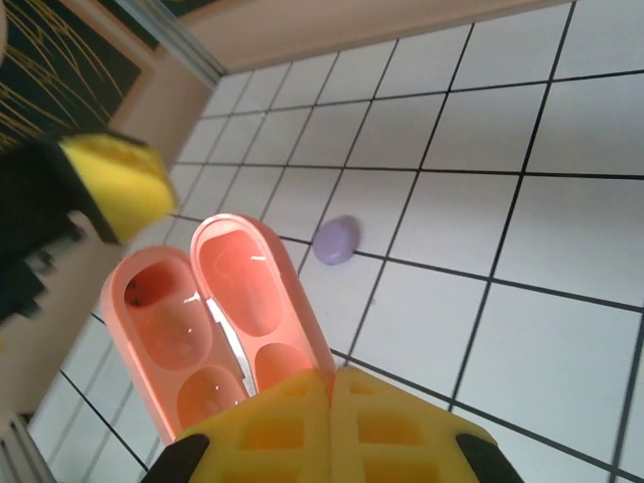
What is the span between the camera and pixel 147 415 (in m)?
0.48

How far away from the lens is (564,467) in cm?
24.5

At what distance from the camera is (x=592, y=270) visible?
0.28m

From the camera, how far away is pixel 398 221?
1.297 ft

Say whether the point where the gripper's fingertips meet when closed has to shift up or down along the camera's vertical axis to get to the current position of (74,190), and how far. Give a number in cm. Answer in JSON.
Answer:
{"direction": "up", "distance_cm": 6.3}

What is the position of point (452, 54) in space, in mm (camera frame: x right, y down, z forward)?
(149, -218, 451)

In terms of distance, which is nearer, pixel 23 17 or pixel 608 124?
pixel 608 124

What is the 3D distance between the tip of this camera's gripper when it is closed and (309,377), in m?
0.01

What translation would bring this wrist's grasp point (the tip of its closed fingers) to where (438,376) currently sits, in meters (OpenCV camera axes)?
(0.089, 0.069, 0.218)

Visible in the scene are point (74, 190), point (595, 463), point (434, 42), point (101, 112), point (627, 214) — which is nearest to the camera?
point (74, 190)

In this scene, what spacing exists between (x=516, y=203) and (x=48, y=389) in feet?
2.61

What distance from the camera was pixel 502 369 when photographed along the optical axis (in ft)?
0.94

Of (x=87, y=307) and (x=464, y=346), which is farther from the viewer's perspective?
(x=87, y=307)

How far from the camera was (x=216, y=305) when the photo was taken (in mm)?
105

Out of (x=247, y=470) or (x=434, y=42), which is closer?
(x=247, y=470)

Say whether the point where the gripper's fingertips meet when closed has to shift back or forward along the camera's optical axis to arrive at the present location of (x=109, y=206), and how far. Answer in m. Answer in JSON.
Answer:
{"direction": "forward", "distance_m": 0.109}

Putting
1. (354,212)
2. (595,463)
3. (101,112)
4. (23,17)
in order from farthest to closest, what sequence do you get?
(101,112)
(23,17)
(354,212)
(595,463)

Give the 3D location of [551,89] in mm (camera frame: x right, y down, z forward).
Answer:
(211, -144, 361)

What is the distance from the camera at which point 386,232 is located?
1.303ft

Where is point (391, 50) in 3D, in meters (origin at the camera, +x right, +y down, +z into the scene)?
(0.092, -0.255, 0.516)

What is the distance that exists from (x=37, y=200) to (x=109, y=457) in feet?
1.40

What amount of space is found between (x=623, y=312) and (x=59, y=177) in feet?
1.15

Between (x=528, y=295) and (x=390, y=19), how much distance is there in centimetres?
42.0

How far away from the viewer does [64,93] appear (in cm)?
65.2

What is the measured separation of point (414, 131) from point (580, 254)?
8.45 inches

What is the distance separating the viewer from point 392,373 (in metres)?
0.33
